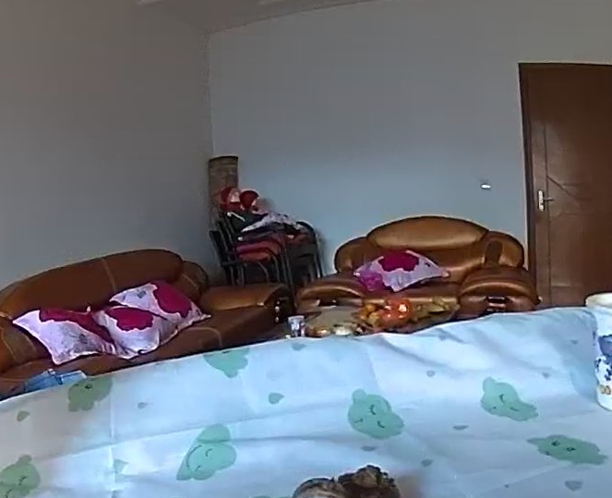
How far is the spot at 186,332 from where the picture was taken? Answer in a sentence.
The spot at 186,332 lies at roughly 2.951 meters from the camera.

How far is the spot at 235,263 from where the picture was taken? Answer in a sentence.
The spot at 235,263 lies at roughly 4.367 meters from the camera.

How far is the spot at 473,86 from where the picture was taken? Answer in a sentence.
The spot at 473,86 lies at roughly 4.293 meters from the camera.

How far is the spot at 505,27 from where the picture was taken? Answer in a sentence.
The spot at 505,27 lies at roughly 4.191 meters from the camera.

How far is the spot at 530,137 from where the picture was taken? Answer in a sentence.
The spot at 530,137 lies at roughly 4.182 meters from the camera.

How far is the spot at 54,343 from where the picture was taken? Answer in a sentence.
The spot at 54,343 lies at roughly 2.340 meters from the camera.

